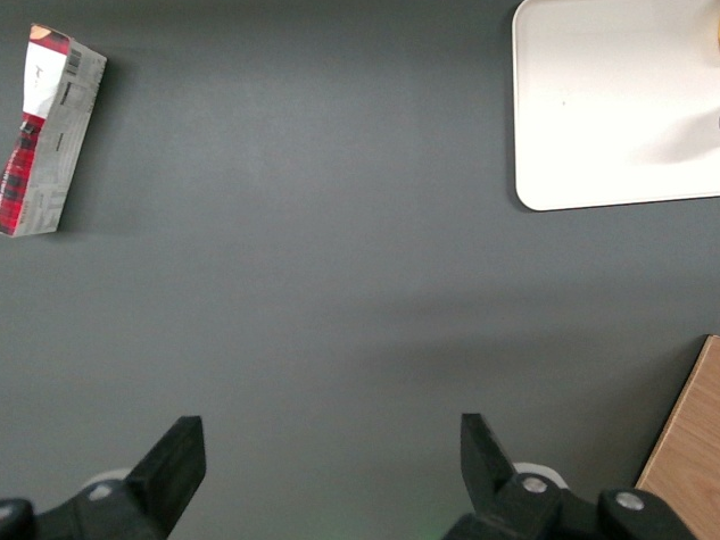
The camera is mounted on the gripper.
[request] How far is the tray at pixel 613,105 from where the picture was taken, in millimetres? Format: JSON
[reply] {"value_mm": 573}
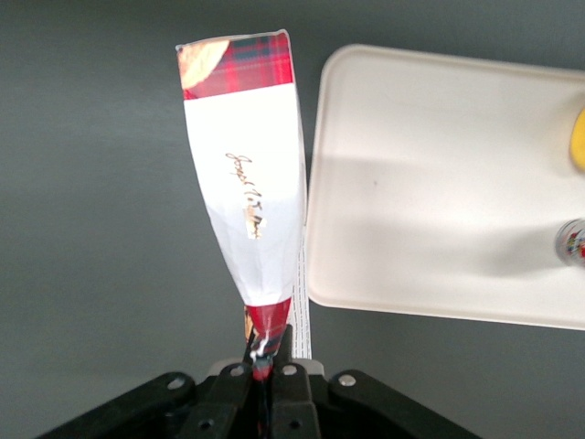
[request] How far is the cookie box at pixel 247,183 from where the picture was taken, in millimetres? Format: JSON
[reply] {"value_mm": 128}
